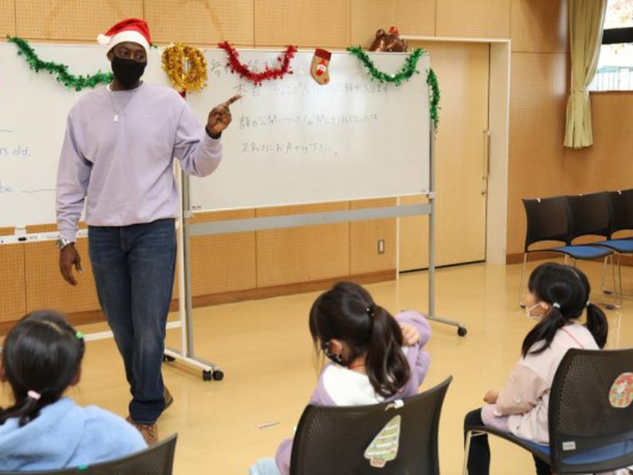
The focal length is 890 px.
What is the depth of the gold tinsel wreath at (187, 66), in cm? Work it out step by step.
Endpoints: (183, 43), (183, 95)
Real span: about 27.8 cm
Apparent span = 95 - 43 = 52 px
Depth = focal length * real span / apparent span = 890 * 27.8 / 52 = 475.8 cm
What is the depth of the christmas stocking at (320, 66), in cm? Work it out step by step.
Endpoints: (322, 48), (319, 84)
Real span: about 22.1 cm
Apparent span = sqrt((322 - 319)^2 + (84 - 48)^2) = 36 px
Depth = focal length * real span / apparent span = 890 * 22.1 / 36 = 546.4 cm
